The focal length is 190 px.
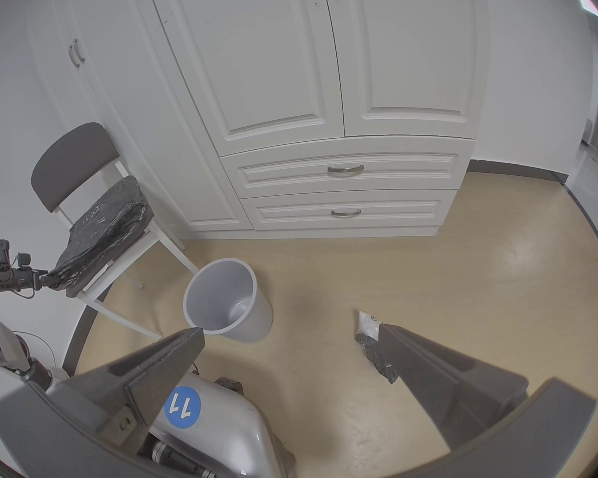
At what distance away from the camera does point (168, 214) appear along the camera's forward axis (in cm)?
83.5

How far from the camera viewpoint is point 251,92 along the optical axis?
40.2 cm

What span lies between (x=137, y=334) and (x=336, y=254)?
1.006 meters

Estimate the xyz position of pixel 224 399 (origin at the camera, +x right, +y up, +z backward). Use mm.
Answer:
(-151, -339, -303)

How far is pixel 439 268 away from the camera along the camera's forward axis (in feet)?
2.124

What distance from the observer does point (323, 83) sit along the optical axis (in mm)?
376

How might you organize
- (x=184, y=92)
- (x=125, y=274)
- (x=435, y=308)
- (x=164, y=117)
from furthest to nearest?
1. (x=125, y=274)
2. (x=435, y=308)
3. (x=164, y=117)
4. (x=184, y=92)

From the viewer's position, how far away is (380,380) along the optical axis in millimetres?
463

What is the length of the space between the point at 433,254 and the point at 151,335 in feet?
3.971

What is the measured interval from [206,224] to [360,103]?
0.810m

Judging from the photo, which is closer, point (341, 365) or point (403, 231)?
point (341, 365)

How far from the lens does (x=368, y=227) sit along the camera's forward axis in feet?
2.439

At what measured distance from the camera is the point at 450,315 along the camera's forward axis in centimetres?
53.0

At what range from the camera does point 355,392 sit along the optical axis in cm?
45.4

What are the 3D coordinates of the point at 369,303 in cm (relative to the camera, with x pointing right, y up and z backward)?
(24.8, -22.6, -62.4)

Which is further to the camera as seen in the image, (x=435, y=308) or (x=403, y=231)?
(x=403, y=231)

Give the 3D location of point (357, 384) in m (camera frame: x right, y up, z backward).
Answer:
(0.181, -0.432, -0.468)

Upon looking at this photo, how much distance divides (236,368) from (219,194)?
0.645 m

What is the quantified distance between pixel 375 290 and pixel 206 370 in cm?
67.6

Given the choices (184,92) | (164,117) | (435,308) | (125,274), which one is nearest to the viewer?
(184,92)

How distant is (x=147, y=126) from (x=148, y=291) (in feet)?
2.640

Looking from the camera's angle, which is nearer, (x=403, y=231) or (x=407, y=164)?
(x=407, y=164)

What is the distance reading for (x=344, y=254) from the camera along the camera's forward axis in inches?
30.51
